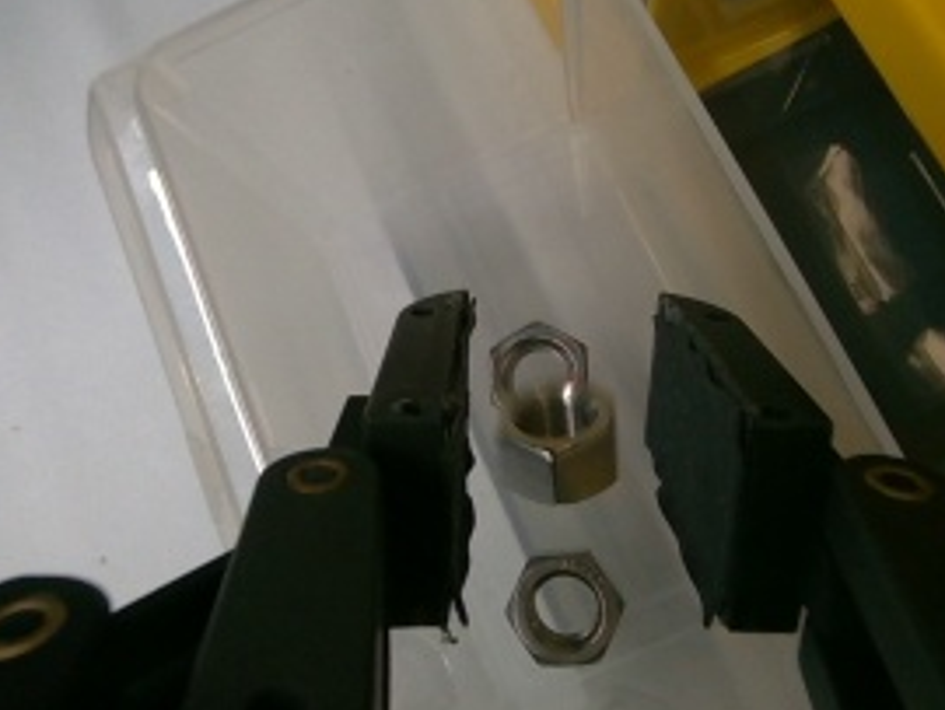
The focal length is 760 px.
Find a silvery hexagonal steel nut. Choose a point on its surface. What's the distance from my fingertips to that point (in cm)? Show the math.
Where the fingertips would meet: pixel (545, 341), depth ≈ 11.2 cm
Silvery hexagonal steel nut: pixel (554, 648), depth ≈ 14.2 cm
Ahead = object depth - fingertip depth = 14.2 - 11.2 = 3.0 cm
Right of the fingertips ≈ 0.4 cm
Down from the fingertips ≈ 5.9 cm
Distance = √(ahead² + right² + down²) = √(3.0² + 0.4² + 5.9²) = 6.6 cm
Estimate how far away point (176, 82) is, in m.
0.111
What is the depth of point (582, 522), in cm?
18.5
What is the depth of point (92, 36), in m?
0.235
